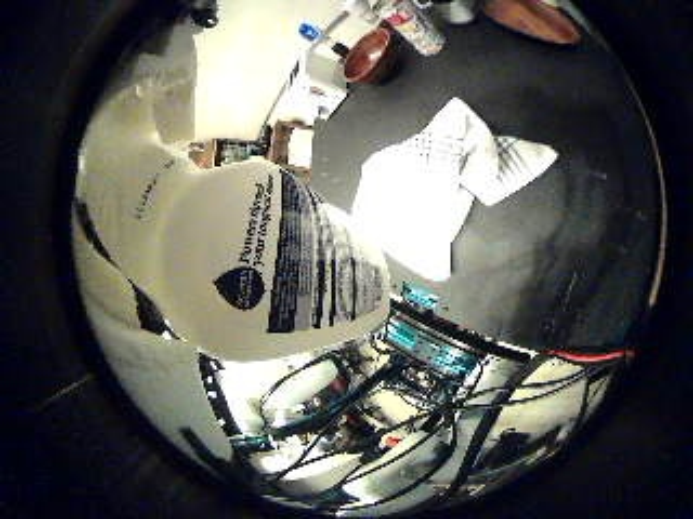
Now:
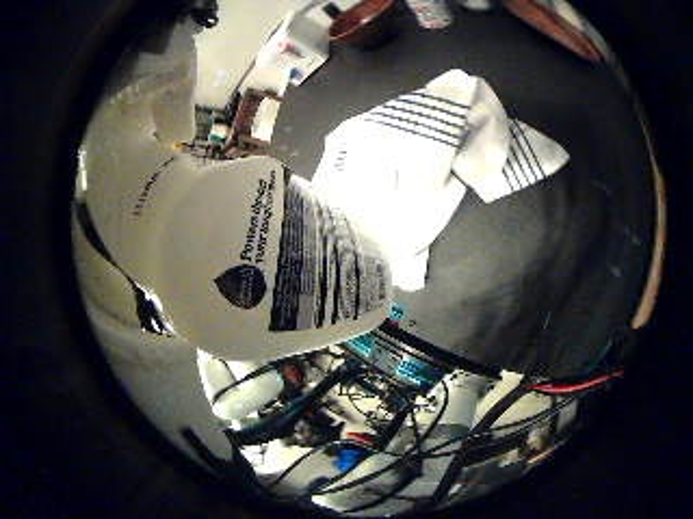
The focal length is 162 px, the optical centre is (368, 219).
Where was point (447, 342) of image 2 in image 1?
[478, 324]
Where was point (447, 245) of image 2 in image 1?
[464, 243]
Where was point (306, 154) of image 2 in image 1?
[345, 181]
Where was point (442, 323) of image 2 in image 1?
[472, 307]
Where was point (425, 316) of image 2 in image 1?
[456, 303]
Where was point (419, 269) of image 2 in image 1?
[444, 263]
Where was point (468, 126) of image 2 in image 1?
[465, 152]
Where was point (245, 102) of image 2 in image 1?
[277, 133]
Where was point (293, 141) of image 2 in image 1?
[331, 169]
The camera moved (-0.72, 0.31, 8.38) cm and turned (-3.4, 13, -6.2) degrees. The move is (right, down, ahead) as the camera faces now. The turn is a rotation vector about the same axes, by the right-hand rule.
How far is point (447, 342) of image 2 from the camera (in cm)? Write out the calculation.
In image 1: (478, 324)
Lens distortion: too large to triangulate
Estimated depth ≈ 20.9 cm
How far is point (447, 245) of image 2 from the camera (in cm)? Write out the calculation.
In image 1: (464, 243)
Lens distortion: too large to triangulate
Estimated depth ≈ 21.8 cm
